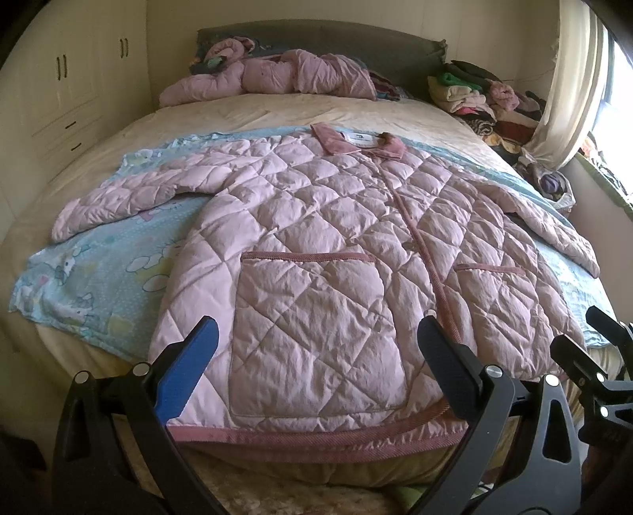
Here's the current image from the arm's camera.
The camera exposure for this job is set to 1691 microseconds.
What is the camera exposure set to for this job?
1691 microseconds
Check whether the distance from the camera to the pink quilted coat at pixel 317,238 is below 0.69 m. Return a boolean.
true
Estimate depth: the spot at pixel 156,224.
~0.333 m
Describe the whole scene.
A bedroom is seen from the foot of a bed, with black gripper arms reaching in from the bottom and right edges. A garment is laid out flat over a blue patterned cloth on the bed, with more bundled fabric near the headboard. Pale cupboards stand on the left, and a curtain hangs by a bright window on the right.
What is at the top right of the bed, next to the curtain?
It is a pile of folded clothes in various colours.
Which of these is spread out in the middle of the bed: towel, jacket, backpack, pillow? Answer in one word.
Jacket
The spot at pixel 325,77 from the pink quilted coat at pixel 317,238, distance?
~1.310 m
